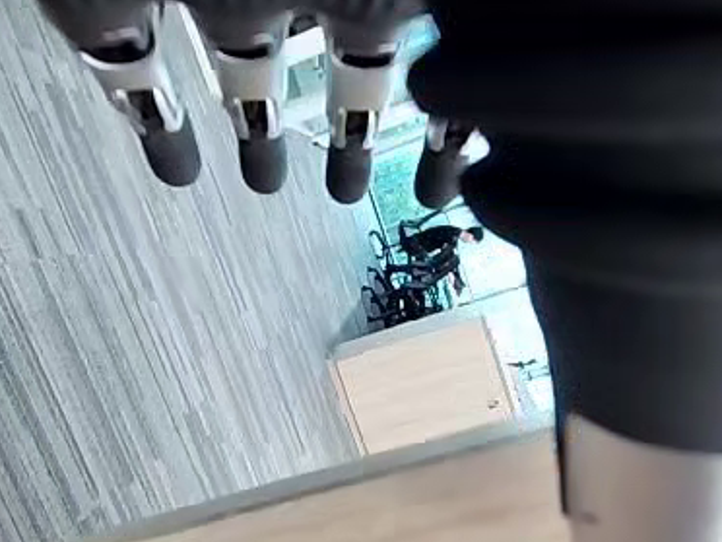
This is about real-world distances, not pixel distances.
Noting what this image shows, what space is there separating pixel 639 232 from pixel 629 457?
2.2cm

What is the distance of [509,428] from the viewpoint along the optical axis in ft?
0.352

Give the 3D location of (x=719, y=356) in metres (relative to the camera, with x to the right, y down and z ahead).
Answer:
(0.030, 0.007, 0.049)

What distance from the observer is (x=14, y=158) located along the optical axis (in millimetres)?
1140

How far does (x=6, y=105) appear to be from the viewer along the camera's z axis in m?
1.172

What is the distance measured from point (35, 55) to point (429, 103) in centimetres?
155.3

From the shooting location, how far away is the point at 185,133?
0.168m

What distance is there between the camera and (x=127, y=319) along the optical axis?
1311 millimetres

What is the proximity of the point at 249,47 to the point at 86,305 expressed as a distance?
1194mm

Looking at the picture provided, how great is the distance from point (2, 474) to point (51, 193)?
597 millimetres

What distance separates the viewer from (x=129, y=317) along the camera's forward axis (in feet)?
4.340

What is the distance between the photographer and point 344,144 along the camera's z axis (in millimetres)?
165

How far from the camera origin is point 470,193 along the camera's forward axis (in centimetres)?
6.7

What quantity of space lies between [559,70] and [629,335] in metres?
0.024

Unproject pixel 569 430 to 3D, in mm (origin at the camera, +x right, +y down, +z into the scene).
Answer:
(22, 17, 61)

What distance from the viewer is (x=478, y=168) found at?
0.216 feet

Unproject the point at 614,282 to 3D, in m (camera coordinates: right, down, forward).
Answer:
(0.023, 0.001, 0.053)
